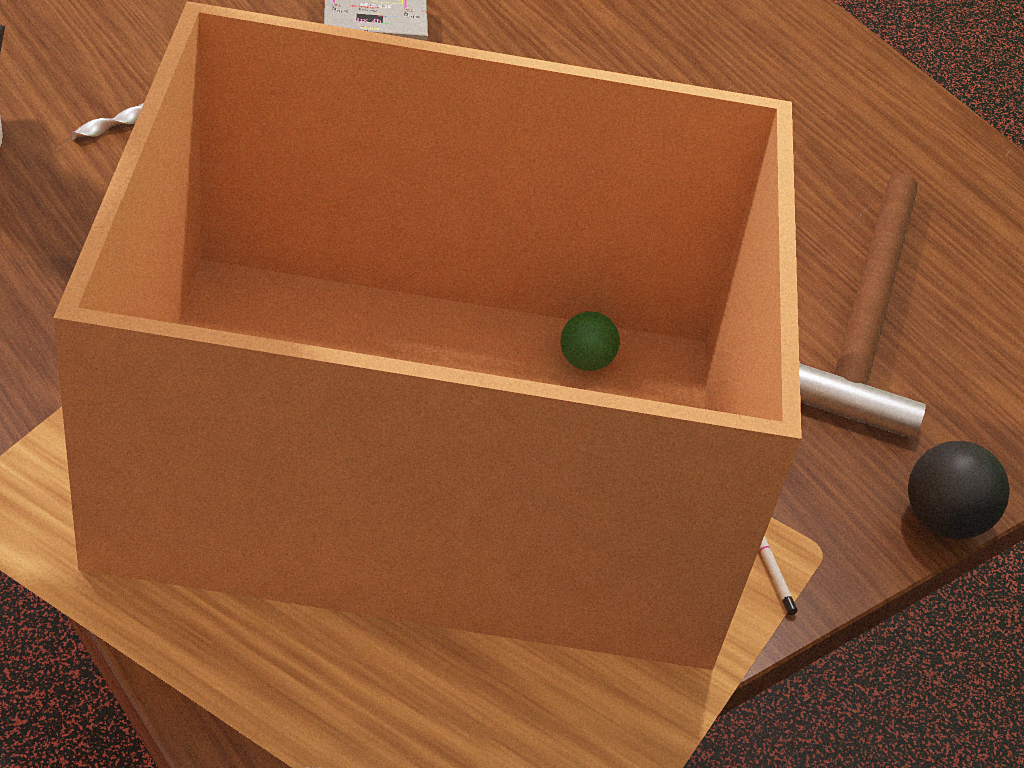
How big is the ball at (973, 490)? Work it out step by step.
Real size ≈ 6.5 cm
Edges: (908, 490), (1009, 490)
Apparent size = 1009 − 908 = 101 px
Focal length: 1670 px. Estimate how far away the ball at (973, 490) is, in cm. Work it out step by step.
Distance from the camera = focal length × real size / apparent size = 1670 × 6.5 / 101 = 107.5 cm
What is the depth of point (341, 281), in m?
1.235
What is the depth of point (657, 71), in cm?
147.7
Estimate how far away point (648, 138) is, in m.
1.114
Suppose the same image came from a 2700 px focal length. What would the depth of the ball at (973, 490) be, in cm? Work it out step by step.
Distance from the camera = focal length × real size / apparent size = 2700 × 6.5 / 101 = 173.8 cm
